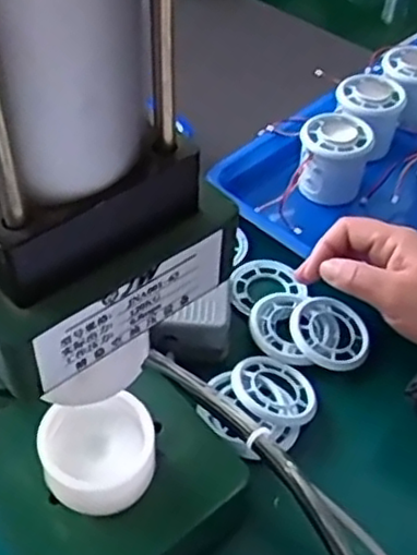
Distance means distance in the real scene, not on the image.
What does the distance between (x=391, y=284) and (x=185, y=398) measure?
144mm

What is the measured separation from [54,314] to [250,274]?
0.355 metres

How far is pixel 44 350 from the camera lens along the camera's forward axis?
225 mm

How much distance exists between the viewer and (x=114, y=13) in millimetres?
196

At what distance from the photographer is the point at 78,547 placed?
37.5cm

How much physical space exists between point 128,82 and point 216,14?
70.5 centimetres

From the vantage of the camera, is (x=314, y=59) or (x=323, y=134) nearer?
(x=323, y=134)

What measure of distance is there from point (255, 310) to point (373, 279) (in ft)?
0.322

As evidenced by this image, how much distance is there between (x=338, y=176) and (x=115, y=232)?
16.05 inches

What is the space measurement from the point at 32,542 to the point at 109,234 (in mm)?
210

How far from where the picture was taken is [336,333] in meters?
0.529

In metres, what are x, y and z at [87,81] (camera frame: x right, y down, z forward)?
(-0.035, -0.056, 0.205)

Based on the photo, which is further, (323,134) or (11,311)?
(323,134)

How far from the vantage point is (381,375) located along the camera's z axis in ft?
1.670

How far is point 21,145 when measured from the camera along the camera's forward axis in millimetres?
201

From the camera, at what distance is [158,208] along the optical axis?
0.244 meters

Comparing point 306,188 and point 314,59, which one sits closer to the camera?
point 306,188

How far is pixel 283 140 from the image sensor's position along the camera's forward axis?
64.3 cm

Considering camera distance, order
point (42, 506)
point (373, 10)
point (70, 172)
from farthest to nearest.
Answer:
point (373, 10)
point (42, 506)
point (70, 172)

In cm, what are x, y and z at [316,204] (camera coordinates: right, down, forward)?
(9.1, -6.3, 63.3)

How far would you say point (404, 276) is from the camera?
0.459 m

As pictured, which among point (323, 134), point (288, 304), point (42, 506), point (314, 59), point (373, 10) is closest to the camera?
point (42, 506)

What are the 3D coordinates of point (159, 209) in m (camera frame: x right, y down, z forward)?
(-0.017, -0.023, 0.245)
